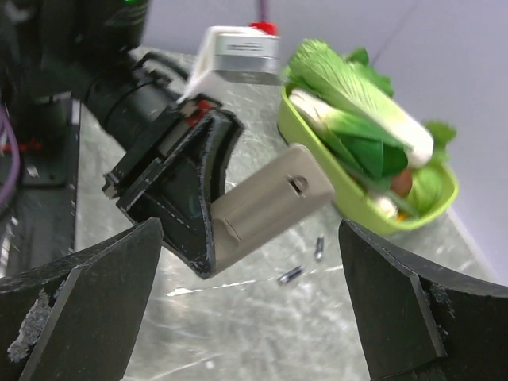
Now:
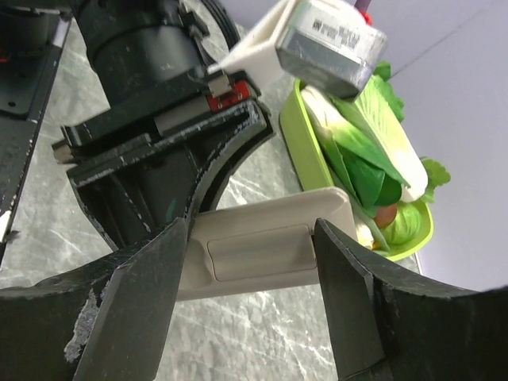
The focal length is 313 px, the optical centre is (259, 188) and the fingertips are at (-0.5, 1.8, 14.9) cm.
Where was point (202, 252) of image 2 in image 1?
[223, 225]
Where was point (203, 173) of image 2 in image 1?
[201, 168]
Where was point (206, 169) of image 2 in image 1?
[202, 165]
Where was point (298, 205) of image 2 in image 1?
[272, 168]
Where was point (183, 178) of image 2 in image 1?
[191, 178]
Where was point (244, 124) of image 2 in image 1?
[211, 125]
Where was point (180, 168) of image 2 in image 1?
[186, 172]
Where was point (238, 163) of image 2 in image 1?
[227, 157]
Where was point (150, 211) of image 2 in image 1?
[178, 210]
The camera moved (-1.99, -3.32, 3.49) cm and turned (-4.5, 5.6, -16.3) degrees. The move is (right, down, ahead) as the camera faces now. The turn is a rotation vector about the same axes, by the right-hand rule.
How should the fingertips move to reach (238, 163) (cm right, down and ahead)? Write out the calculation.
Match in image 1: (227, 157)
Lens distortion: small
With the camera's turn undone = (227, 157) rotated by (4.5, -5.6, 16.3) degrees = (209, 119)
Shift in y = 119 - 163 = -44 px
Pixels from centre = 119 - 188 = -69 px
Depth = (focal length * move down - pixels from centre * move ahead) / shift = (313 * (-3.32) - (-69) * 3.49) / (-44) = (-1039.16 - (-240.81)) / (-44) = -798.35 / (-44) = 18.1 cm
Right of the camera = (x - centre x) * depth / focal length = (238 - 259) * 18.1 / 313 = -1.2 cm
Down from the camera = (y - centre y) * depth / focal length = (163 - 188) * 18.1 / 313 = -1.4 cm
From the fingertips = (right, down, depth) - fingertips = (-1.2, -1.4, 18.1) - (-0.5, 1.8, 14.9) = (-0.7, -3.2, 3.2) cm
If I closed now, would that point be between the fingertips? no
